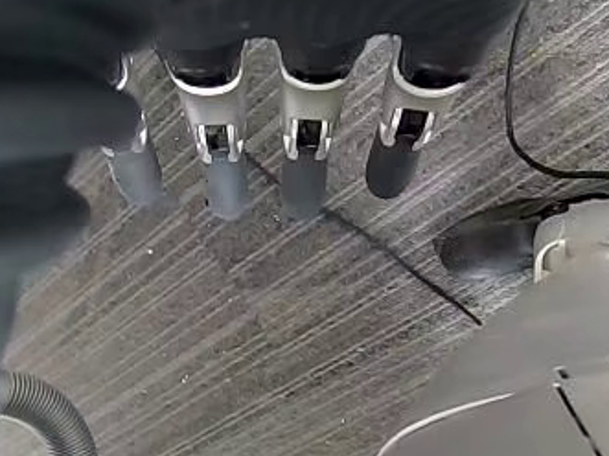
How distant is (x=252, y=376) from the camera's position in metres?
0.727

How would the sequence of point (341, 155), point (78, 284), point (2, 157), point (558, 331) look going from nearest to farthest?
point (2, 157), point (558, 331), point (341, 155), point (78, 284)

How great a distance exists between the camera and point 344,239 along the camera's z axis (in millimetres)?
665

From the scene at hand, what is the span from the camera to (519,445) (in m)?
0.158

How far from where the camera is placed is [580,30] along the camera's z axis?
22.58 inches

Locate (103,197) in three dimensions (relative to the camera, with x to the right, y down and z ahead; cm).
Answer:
(-26.4, -3.9, 74.4)

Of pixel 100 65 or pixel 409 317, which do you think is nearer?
pixel 100 65

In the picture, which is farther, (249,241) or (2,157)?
(249,241)

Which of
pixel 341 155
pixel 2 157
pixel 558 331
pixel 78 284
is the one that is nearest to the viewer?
pixel 2 157

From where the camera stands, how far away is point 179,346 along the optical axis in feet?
2.462

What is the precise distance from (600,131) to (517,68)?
3.78 inches

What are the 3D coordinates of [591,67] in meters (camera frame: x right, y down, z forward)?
(0.260, -0.144, 0.575)

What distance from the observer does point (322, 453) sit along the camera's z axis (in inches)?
28.25

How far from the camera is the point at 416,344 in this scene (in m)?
0.662

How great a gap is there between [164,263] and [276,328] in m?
0.169

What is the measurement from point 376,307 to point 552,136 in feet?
0.812

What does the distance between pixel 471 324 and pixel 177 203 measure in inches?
14.75

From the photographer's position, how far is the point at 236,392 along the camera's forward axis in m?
0.737

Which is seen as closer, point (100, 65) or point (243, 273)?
point (100, 65)

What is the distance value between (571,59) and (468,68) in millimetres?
514

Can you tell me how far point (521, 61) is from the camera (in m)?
0.590

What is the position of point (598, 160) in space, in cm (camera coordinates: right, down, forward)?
(27.5, -6.1, 58.5)
